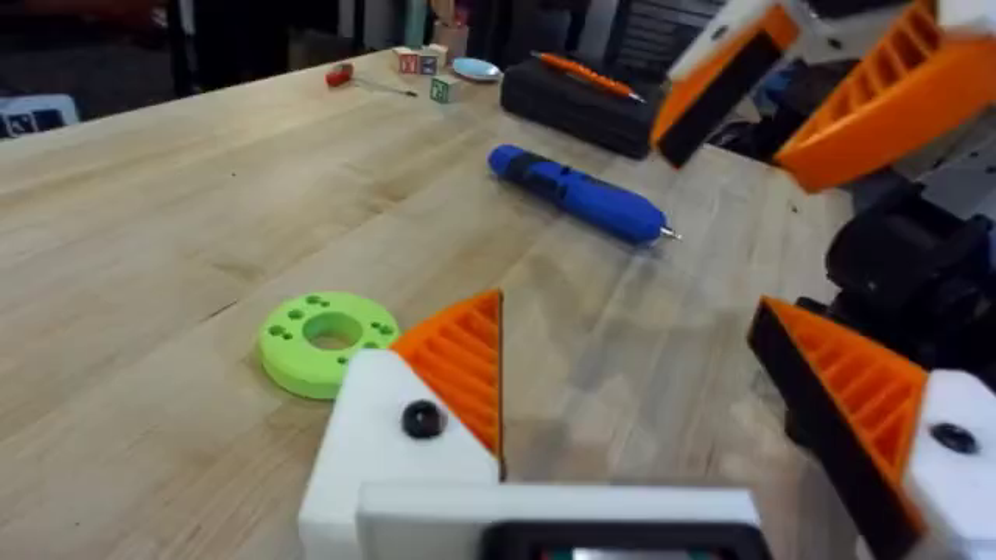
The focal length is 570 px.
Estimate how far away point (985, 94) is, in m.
0.168
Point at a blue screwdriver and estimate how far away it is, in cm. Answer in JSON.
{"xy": [579, 192], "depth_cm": 58.4}
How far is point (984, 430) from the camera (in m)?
0.110
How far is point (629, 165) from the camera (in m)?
0.759
